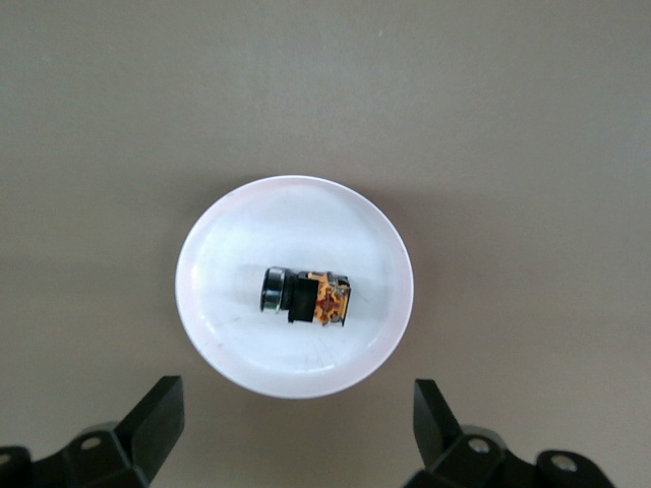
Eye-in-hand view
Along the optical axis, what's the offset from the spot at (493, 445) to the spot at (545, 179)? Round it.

0.20 m

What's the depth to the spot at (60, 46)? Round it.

0.28 m

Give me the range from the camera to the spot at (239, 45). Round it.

0.28 m

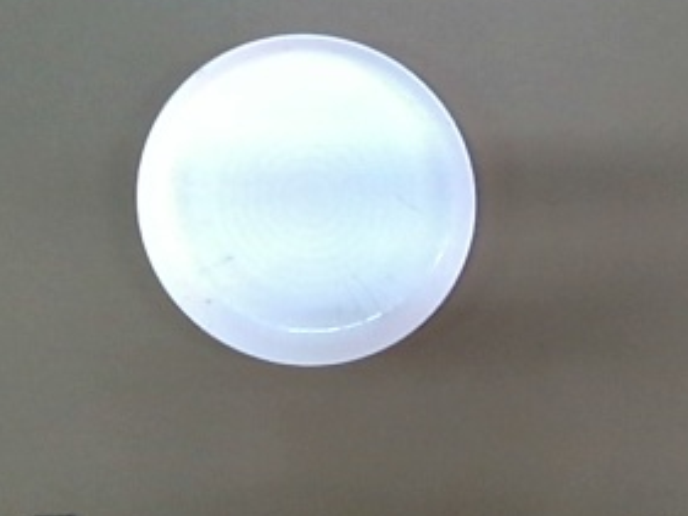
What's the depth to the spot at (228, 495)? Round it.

0.59 m

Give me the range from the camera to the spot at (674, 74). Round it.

0.50 m

